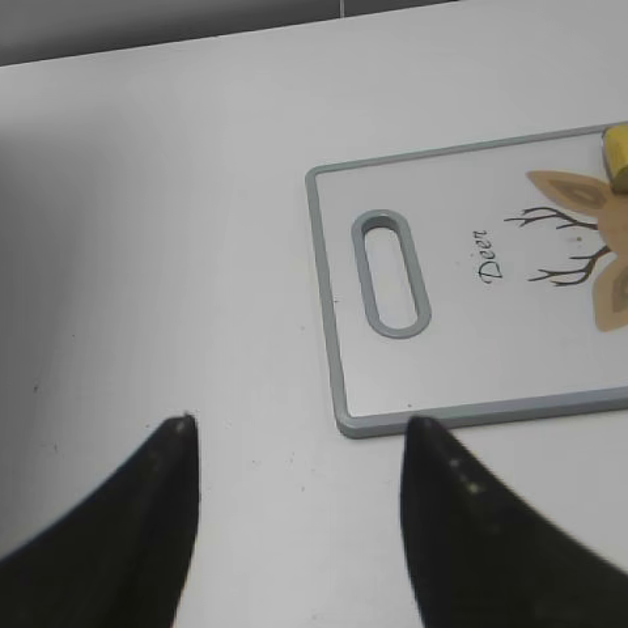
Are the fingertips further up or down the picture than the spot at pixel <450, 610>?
up

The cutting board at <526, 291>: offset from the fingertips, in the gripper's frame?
145 mm right, 67 mm down, 274 mm forward

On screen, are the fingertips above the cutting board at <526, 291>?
no

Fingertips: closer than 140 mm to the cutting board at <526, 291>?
no

